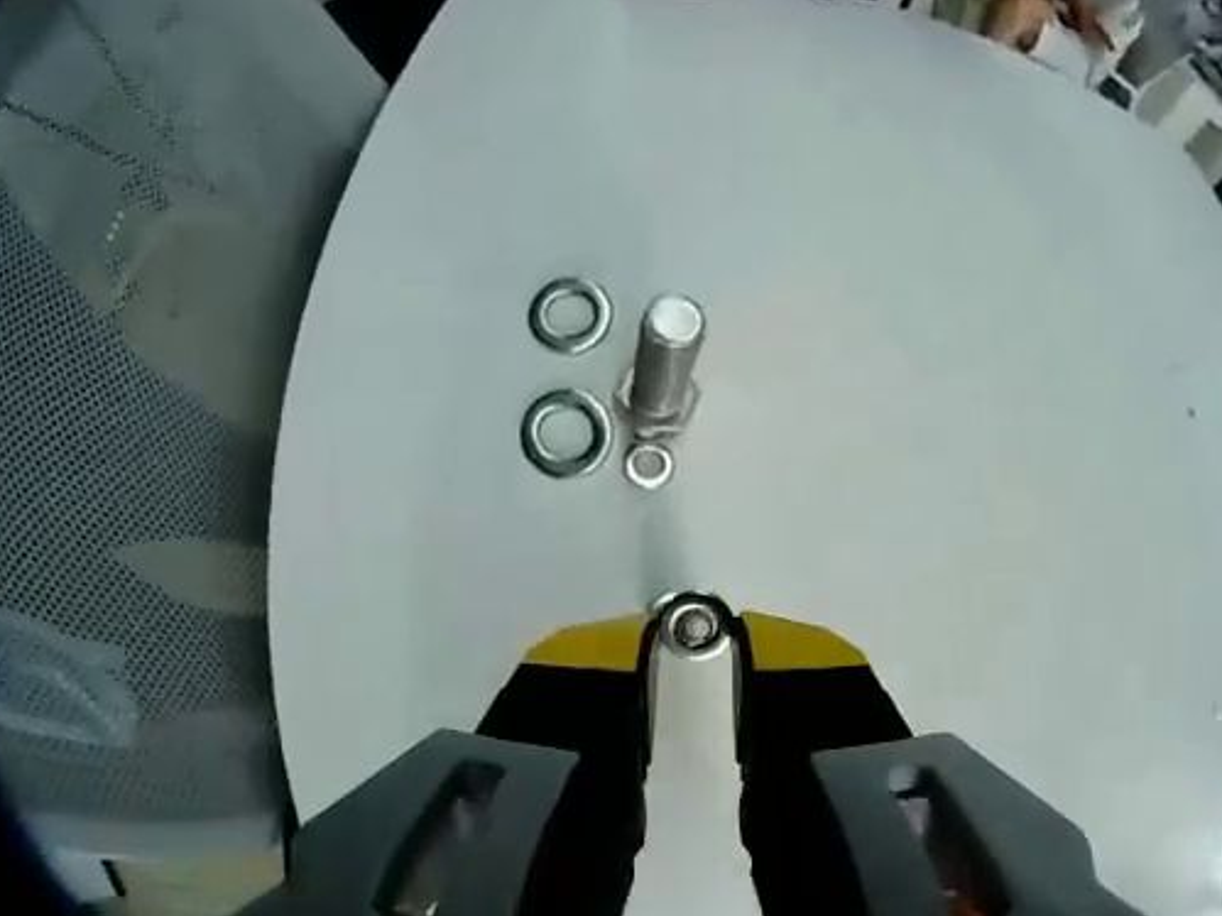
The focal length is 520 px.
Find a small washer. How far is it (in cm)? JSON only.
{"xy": [571, 287], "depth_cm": 22.5}
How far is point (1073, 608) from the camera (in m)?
0.19
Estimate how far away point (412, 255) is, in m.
0.23
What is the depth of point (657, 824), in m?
0.15
